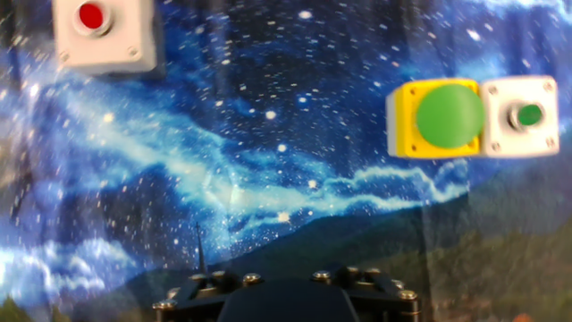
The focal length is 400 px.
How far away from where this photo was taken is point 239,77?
1.461ft

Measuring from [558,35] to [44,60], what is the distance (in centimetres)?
56.9

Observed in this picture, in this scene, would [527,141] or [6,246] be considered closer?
[527,141]

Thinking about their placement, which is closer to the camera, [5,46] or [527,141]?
[527,141]

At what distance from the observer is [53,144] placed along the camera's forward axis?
443 mm

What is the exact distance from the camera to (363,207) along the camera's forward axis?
1.478 ft

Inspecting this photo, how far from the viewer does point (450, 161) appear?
45.2cm

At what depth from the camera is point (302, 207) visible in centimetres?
44.9

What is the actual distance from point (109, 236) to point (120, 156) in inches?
3.49

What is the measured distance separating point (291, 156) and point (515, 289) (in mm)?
294

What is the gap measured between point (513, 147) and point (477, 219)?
10.7cm

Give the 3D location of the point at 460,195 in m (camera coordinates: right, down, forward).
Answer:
(0.192, 0.032, 0.453)

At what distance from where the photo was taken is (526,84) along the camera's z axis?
38.0 centimetres

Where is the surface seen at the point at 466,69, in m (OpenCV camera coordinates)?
(0.196, -0.108, 0.450)

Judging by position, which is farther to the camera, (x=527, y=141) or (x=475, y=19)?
(x=475, y=19)

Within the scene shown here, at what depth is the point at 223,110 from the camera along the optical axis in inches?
17.55

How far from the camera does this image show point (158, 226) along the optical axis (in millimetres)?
448

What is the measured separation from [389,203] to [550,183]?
183mm

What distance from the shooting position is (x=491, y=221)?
0.455 meters

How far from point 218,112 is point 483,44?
11.96 inches

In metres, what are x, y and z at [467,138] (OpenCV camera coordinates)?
(0.160, -0.026, 0.363)
